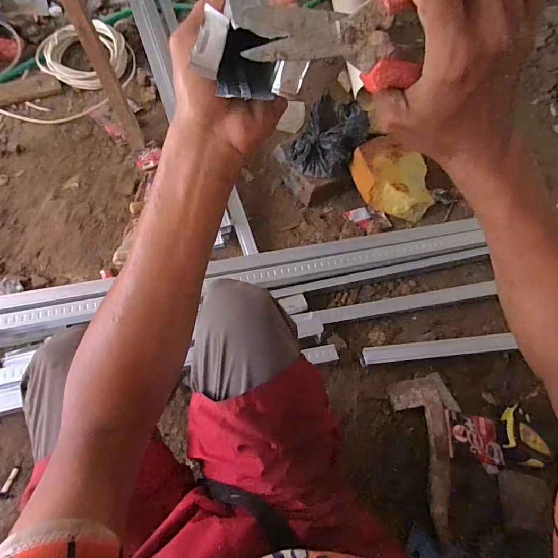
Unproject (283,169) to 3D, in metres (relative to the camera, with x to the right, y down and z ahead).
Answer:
(0.011, -0.320, 1.142)

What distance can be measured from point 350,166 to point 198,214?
0.865 metres

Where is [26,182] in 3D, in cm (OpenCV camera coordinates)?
(-73.4, -28.1, 110.1)

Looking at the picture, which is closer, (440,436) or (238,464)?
(238,464)

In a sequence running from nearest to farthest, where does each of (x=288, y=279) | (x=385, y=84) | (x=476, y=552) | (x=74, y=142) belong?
(x=385, y=84) < (x=476, y=552) < (x=288, y=279) < (x=74, y=142)

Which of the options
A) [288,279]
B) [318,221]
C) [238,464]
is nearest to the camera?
[238,464]

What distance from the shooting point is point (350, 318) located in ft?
2.906

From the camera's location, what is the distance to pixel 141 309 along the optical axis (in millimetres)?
268

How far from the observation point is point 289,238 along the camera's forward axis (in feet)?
3.452

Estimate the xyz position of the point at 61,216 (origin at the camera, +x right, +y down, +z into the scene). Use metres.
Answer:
(-0.587, -0.168, 1.027)

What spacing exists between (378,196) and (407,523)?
0.728 metres

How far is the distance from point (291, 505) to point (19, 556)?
0.312m

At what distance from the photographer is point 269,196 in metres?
1.125

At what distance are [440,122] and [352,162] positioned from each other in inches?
32.06

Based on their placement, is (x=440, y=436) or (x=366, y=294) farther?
(x=366, y=294)

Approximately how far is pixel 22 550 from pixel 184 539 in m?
0.236

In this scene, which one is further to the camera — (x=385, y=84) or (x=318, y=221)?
(x=318, y=221)

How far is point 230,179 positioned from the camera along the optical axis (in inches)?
10.67

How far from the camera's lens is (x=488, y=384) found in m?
0.824

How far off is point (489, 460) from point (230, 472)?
1.835 feet

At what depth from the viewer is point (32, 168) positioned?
3.717ft

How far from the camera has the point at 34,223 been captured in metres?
1.022

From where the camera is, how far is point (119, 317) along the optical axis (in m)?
0.268
